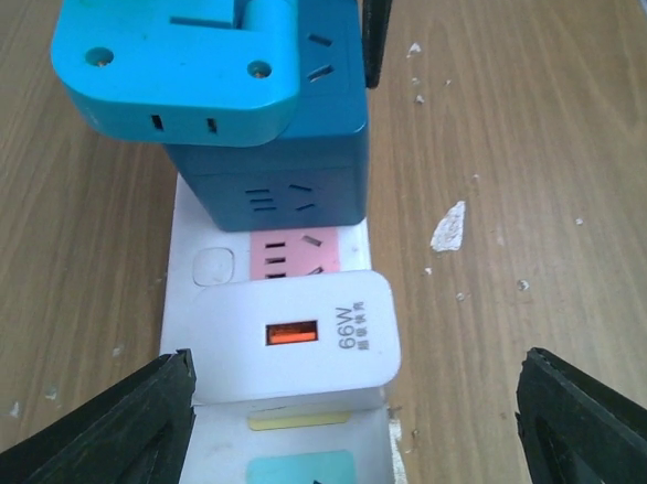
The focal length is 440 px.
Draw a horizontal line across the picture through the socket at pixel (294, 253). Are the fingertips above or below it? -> In the picture, the fingertips are below the socket at pixel (294, 253).
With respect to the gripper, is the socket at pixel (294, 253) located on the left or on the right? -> Confirmed: left.
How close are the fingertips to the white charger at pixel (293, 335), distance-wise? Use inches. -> Something like 0.7 inches.
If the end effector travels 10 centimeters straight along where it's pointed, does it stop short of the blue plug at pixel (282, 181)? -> No.
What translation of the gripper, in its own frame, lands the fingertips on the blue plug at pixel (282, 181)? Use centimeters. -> It's 2.2 centimeters to the left, 2.6 centimeters up and 5.5 centimeters forward in the gripper's frame.
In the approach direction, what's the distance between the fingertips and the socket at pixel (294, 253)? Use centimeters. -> It's 6.9 centimeters.
